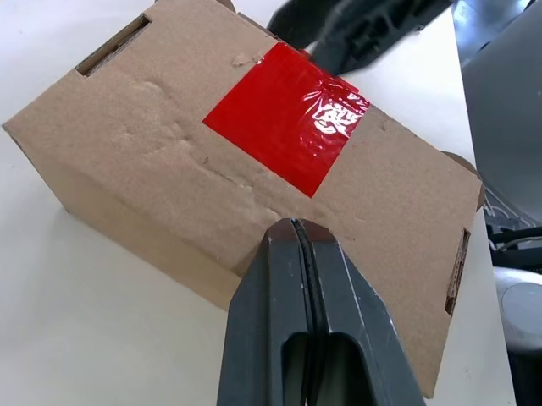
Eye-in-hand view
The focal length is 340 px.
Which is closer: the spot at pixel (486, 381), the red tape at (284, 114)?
the red tape at (284, 114)
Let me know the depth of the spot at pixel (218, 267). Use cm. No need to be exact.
9 centimeters
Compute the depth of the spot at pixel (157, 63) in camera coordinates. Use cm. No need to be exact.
11 centimeters
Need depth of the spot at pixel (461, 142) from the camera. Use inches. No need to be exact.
9 inches
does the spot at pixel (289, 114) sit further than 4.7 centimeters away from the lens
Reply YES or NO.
YES
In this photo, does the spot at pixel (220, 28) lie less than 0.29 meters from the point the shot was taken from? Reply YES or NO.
YES
